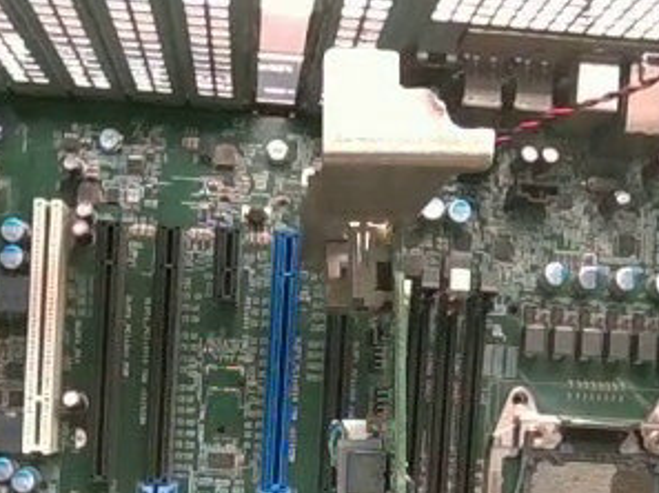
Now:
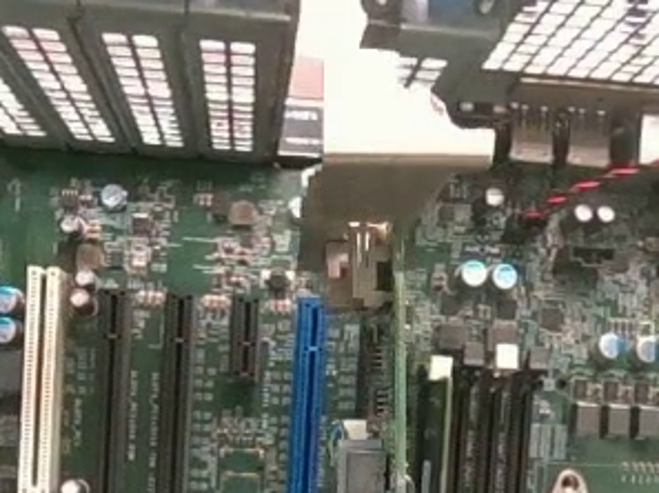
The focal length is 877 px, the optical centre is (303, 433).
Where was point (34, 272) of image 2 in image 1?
[39, 204]
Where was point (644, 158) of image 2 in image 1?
[579, 100]
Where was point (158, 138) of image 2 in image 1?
[149, 84]
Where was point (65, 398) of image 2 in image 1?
[67, 319]
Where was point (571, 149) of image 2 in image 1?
[518, 96]
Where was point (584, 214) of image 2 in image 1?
[531, 155]
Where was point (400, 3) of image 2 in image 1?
out of view
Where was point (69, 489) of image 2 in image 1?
[70, 399]
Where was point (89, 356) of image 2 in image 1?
[88, 282]
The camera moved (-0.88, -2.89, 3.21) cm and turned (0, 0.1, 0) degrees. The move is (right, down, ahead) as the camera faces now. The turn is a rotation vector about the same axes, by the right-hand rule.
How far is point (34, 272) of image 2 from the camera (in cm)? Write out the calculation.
Match in image 1: (39, 204)
Lens distortion: small
Corrected for the turn = (39, 204) rotated by (0, -0.1, 0) degrees = (37, 204)
Parallax in y = 204 - 272 = -68 px
Pixels from centre = 204 - 433 = -229 px
Depth = (focal length * move down - pixels from centre * move ahead) / parallax = (877 * (-2.89) - (-229) * 3.21) / (-68) = (-2534.53 - (-735.09)) / (-68) = -1799.44 / (-68) = 26.5 cm
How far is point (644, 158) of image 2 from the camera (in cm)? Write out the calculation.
Match in image 1: (579, 100)
Lens distortion: small
Corrected for the turn = (579, 100) rotated by (0, -0.1, 0) degrees = (577, 100)
Parallax in x = 577 - 644 = -67 px
Pixels from centre = 577 - 303 = 274 px
Depth = (focal length * move right - pixels from centre * move ahead) / parallax = (877 * (-0.88) - 274 * 3.21) / (-67) = (-771.76 - 879.54) / (-67) = -1651.3 / (-67) = 24.6 cm
